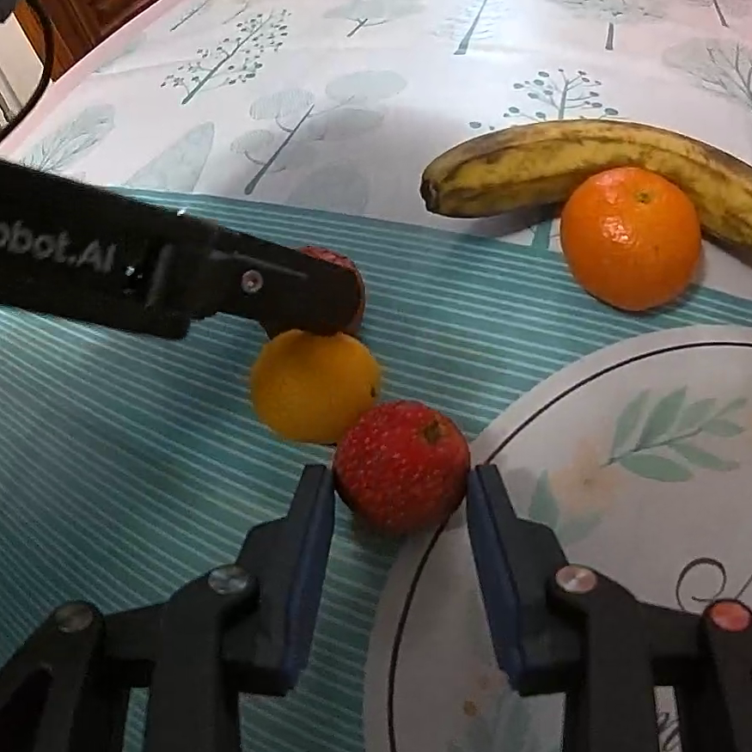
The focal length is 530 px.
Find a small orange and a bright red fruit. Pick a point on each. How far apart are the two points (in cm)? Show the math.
Small orange: at (315, 387), depth ≈ 13.6 cm
Bright red fruit: at (401, 468), depth ≈ 11.3 cm
Offset across the image ≈ 2.7 cm
Depth offset = 13.6 - 11.3 = 2.3 cm
Straight-line distance = √(offset across the image² + depth offset²) = √(2.7² + 2.3²) = 3.5 cm
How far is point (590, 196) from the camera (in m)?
0.14
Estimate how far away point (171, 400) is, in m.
0.17
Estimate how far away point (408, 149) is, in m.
0.21
